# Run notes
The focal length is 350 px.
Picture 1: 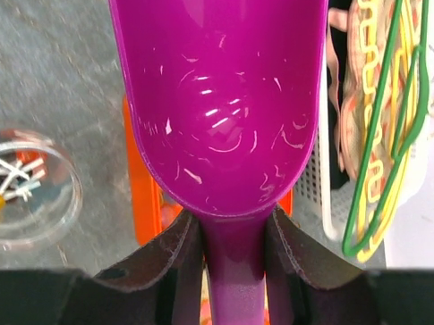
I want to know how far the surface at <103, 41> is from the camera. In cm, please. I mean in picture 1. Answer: 33.3
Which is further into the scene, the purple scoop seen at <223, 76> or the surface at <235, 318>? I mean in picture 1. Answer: surface at <235, 318>
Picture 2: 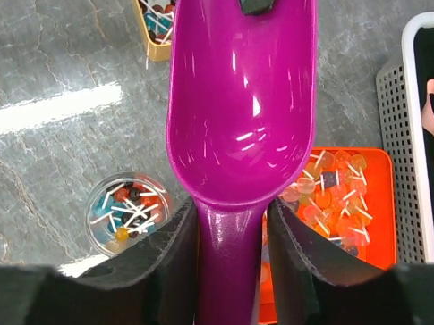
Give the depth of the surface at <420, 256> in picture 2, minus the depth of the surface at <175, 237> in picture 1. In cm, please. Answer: 27.9
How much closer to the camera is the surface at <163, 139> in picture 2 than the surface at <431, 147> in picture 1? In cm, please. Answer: 16.9
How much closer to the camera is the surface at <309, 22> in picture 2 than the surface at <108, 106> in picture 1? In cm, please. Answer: 21.4
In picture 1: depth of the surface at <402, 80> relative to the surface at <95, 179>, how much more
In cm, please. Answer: 10.3
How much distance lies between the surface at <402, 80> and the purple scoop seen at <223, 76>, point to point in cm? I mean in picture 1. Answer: 43.2
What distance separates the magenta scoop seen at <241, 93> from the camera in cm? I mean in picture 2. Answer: 15.1
